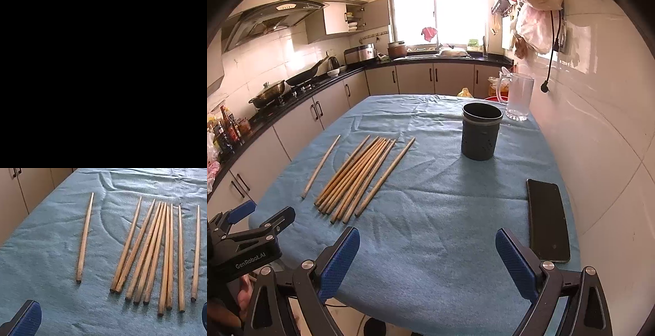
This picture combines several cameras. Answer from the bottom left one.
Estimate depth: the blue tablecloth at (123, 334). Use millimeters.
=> 192
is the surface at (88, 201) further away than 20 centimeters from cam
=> yes
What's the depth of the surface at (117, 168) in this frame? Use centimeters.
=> 52.5
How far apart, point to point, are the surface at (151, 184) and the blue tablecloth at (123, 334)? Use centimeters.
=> 37.2
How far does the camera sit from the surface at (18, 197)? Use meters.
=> 1.114
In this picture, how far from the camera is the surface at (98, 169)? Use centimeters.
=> 52.6
